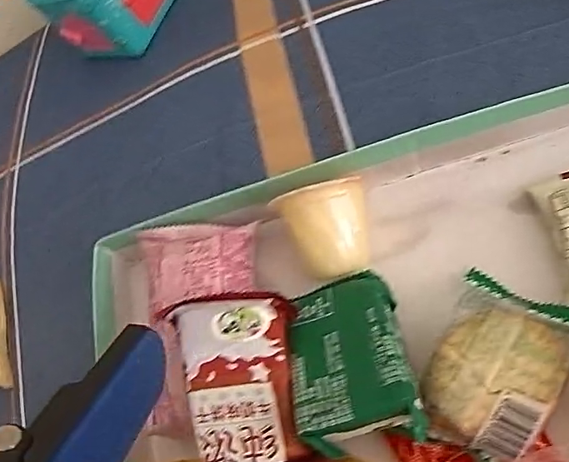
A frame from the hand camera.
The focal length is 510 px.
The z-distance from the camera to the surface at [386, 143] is 218 mm.
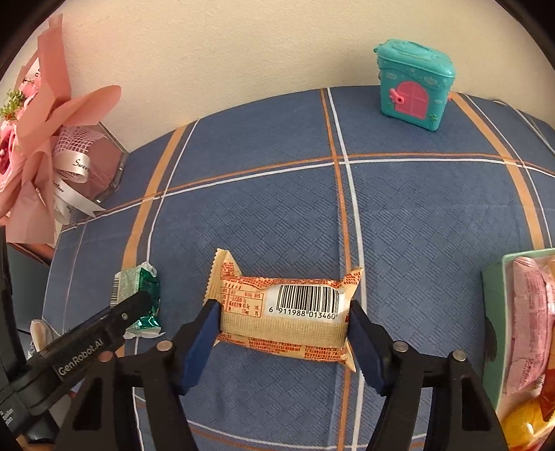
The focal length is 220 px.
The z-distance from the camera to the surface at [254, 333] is 103 mm.
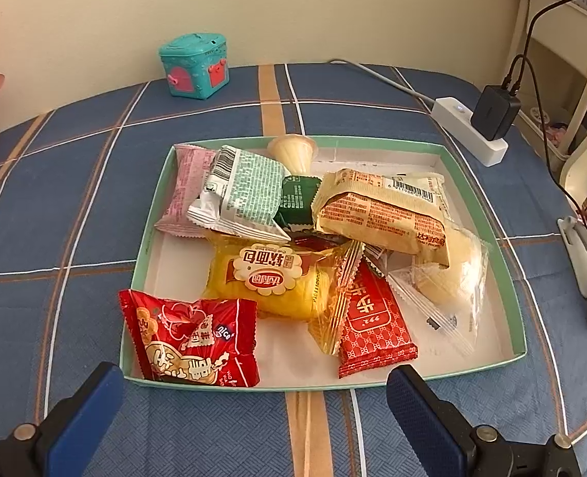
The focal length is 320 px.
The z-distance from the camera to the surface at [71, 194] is 295 mm.
